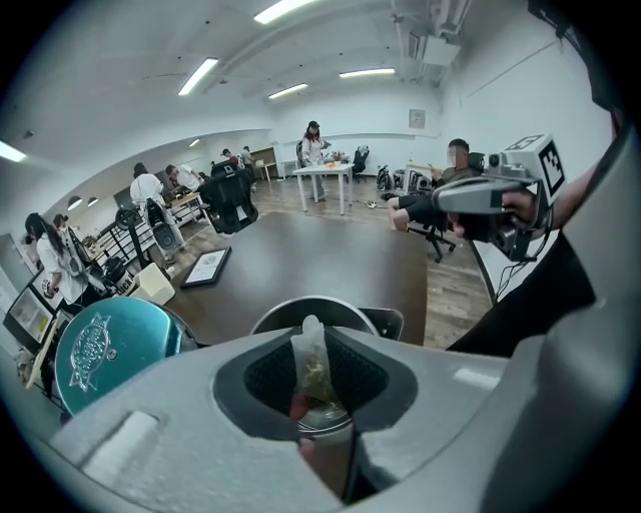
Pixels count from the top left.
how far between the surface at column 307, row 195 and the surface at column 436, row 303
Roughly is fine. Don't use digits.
three hundred forty-eight centimetres
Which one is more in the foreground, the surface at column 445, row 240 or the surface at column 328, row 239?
the surface at column 328, row 239
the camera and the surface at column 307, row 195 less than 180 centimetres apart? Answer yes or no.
no
